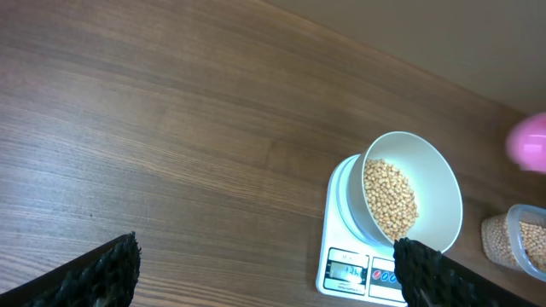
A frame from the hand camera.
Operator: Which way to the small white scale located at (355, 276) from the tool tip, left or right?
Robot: right
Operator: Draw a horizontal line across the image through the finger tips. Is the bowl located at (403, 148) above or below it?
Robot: above
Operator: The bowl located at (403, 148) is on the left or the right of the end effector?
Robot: right
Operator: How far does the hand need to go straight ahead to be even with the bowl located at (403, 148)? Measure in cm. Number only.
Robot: 30.4
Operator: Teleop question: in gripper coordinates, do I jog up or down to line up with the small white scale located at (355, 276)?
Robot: down
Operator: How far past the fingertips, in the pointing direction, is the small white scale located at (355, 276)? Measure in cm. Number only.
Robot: 20.1
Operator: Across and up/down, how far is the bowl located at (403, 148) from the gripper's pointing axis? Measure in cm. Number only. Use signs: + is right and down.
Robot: [19.3, 10.2]
